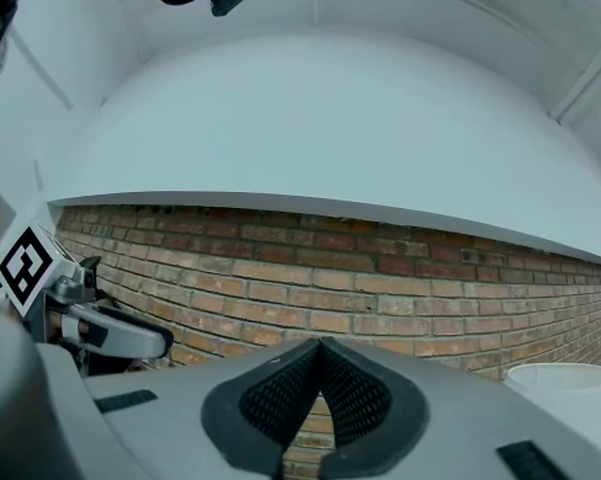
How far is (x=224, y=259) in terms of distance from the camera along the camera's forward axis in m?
0.567

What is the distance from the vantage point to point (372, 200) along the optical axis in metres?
0.422

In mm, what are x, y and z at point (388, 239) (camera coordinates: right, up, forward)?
(270, 3, 535)

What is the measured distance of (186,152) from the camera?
0.534 m

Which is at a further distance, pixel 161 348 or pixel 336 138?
pixel 336 138

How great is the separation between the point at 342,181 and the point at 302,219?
18.9 cm

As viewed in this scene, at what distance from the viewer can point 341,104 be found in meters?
0.544

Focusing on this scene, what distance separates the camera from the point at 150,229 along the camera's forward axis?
2.107 ft

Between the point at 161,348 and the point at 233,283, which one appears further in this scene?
the point at 233,283

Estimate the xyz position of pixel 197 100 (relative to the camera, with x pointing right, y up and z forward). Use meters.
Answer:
(-0.431, 0.568, 0.627)

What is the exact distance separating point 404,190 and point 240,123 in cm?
53.4

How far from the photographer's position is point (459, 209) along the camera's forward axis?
39.3 cm

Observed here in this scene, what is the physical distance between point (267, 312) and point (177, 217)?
0.483 metres

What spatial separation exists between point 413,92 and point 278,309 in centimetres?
94.2

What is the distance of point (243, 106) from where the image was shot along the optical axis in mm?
576

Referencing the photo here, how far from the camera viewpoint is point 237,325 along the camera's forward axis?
1.629 feet

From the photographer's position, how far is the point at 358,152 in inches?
18.56

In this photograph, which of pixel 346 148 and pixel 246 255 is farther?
pixel 246 255

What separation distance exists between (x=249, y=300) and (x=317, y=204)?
32.8cm

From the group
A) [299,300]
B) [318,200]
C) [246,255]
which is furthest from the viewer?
[246,255]

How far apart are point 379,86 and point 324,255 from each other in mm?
693

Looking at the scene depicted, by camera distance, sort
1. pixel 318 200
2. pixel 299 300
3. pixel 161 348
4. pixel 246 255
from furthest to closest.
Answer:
1. pixel 246 255
2. pixel 299 300
3. pixel 318 200
4. pixel 161 348

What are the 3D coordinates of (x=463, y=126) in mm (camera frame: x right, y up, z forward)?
(606, 448, 495)
